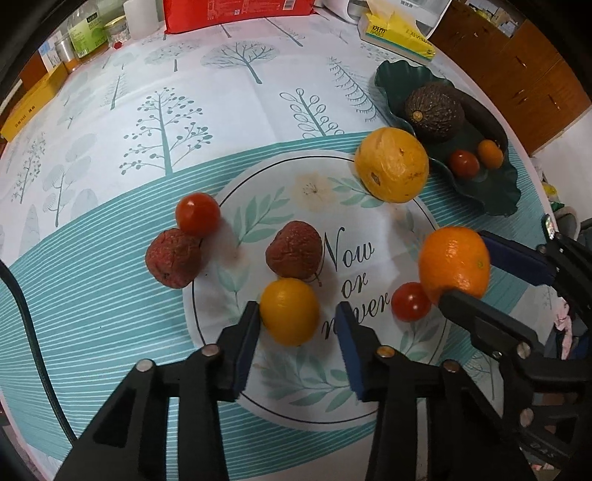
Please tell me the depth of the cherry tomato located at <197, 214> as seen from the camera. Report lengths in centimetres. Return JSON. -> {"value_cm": 11.5}
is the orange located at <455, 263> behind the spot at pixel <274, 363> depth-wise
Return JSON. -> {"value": false}
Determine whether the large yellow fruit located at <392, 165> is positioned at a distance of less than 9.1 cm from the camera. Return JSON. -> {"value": false}
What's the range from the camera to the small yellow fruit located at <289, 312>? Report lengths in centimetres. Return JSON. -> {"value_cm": 10.6}
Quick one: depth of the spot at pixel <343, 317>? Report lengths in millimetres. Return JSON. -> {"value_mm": 103}
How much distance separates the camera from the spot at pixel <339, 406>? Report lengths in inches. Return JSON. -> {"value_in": 4.8}
